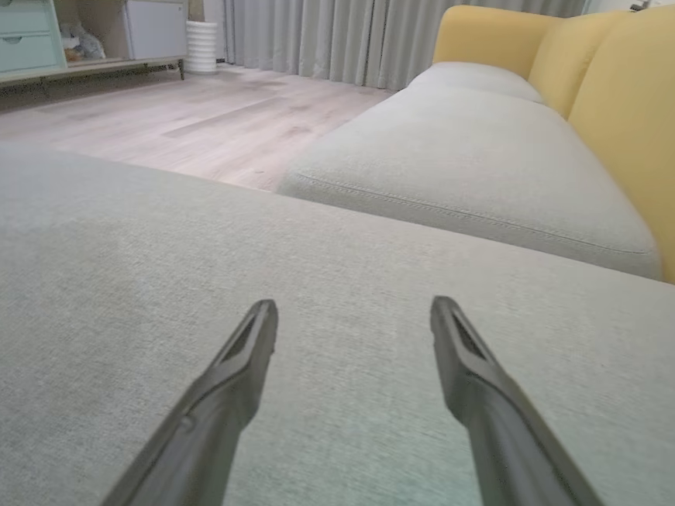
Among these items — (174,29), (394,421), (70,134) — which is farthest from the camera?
(174,29)

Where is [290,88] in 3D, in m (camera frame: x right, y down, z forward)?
(-0.356, -1.240, 2.981)

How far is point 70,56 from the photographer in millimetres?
2186

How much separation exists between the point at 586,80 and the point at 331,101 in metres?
1.784

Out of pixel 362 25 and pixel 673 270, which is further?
pixel 362 25

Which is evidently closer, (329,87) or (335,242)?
(335,242)

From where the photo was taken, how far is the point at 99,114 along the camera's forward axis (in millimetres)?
1932

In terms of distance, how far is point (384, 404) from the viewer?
0.170 metres

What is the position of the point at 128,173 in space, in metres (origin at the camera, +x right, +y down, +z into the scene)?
(-0.214, -0.081, 0.399)

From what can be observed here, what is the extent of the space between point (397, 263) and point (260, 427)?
162mm

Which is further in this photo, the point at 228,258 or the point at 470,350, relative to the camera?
the point at 228,258

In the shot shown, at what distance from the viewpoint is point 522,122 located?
2.961 ft

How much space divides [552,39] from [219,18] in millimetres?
2962

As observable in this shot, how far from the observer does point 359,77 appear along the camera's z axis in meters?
3.498

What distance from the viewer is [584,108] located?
3.763 ft

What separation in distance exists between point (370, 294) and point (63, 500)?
174mm

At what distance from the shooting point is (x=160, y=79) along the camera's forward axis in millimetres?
2782

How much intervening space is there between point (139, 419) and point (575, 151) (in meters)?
0.868

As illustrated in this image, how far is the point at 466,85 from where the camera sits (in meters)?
1.456

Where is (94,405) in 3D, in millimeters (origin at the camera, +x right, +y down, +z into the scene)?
(-104, 65, 159)

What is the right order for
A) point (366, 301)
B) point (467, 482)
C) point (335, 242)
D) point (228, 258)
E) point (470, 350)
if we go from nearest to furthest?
point (470, 350)
point (467, 482)
point (366, 301)
point (228, 258)
point (335, 242)

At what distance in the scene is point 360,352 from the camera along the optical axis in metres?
0.197

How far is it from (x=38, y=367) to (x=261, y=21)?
13.223ft
